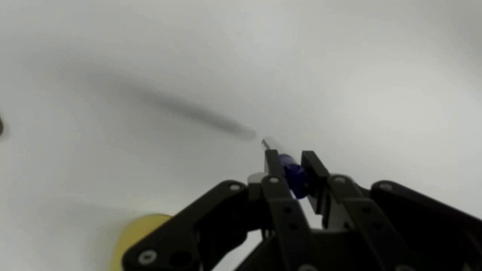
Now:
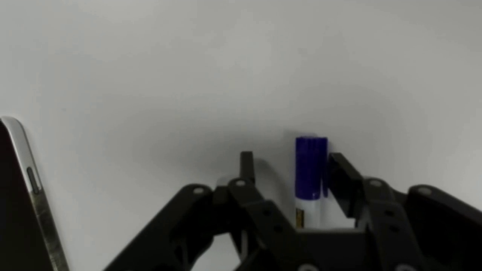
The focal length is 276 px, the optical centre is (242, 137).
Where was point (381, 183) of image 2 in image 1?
on the gripper
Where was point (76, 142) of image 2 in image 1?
out of view
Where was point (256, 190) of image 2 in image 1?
on the gripper
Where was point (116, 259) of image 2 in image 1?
on the gripper
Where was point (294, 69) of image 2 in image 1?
out of view
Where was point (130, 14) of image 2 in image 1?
out of view
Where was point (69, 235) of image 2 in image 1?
out of view
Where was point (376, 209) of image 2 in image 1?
on the gripper
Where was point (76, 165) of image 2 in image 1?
out of view
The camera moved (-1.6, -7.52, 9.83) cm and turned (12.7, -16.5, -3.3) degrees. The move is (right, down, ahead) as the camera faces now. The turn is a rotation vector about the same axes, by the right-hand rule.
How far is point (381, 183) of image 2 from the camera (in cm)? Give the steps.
In image 1: it moves with the camera, so can't triangulate
Depth ~ 12.5 cm
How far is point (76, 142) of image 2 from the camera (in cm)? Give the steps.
In image 1: out of view, so can't triangulate
Depth ~ 18.5 cm
